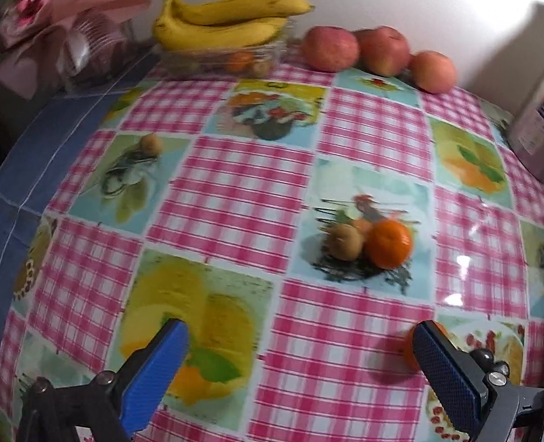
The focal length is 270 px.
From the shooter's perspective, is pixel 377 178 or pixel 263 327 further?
pixel 377 178

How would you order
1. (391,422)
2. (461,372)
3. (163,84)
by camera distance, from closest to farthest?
1. (461,372)
2. (391,422)
3. (163,84)

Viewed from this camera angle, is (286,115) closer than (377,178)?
No

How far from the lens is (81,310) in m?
0.184

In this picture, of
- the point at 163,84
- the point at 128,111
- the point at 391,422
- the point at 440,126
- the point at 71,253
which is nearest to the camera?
the point at 391,422

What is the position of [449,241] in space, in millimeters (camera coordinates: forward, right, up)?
(203, 158, -16)

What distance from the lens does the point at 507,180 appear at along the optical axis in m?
0.236

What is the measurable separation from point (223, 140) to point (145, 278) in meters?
0.152

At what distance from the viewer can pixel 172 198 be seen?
233mm

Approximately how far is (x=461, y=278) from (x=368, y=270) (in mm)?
90

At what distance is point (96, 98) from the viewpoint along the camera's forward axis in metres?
0.343

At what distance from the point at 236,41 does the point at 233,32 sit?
0.016 meters

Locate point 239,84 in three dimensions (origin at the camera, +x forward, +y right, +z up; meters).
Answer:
(0.316, -0.046, 0.177)

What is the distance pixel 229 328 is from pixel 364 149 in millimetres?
206

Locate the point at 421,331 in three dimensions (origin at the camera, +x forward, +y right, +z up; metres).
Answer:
(0.089, 0.060, -0.044)

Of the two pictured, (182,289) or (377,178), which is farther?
(377,178)

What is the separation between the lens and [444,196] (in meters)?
0.225

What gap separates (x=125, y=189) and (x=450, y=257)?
1.024 ft

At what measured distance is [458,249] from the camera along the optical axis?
0.650 ft

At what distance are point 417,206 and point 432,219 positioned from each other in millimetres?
18

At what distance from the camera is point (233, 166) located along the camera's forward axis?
0.247m

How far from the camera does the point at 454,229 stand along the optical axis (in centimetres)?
20.8

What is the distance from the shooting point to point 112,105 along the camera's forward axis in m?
0.320
